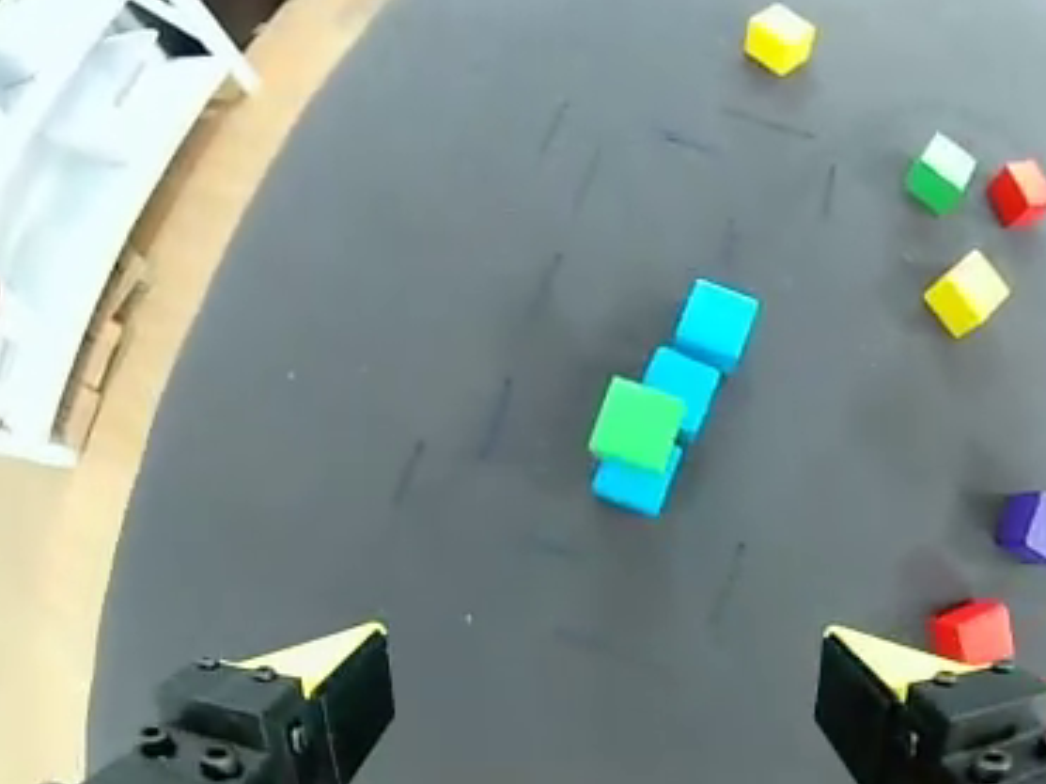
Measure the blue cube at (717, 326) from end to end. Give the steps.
Real size ≈ 3.2 cm
Opposite edges: (682, 312), (747, 338)
Size in the image = √((747 - 682)² + (338 - 312)²) = 70 px
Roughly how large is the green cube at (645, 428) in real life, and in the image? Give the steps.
Real size ≈ 3.1 cm
Opposite edges: (598, 413), (675, 439)
Size in the image = √((675 - 598)² + (439 - 413)²) = 81 px
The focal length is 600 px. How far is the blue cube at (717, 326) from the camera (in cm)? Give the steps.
Distance = focal length × real size / size in the image = 600 × 3.2 / 70 = 27.4 cm
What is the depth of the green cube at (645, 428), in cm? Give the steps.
Distance = focal length × real size / size in the image = 600 × 3.1 / 81 = 23.0 cm
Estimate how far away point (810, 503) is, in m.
0.271
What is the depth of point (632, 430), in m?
0.223
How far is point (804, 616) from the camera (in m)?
0.261
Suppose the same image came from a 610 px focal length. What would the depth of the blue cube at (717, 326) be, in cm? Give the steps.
Distance = focal length × real size / size in the image = 610 × 3.2 / 70 = 27.9 cm
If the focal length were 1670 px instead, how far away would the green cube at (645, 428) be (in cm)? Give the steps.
Distance = focal length × real size / size in the image = 1670 × 3.1 / 81 = 63.9 cm
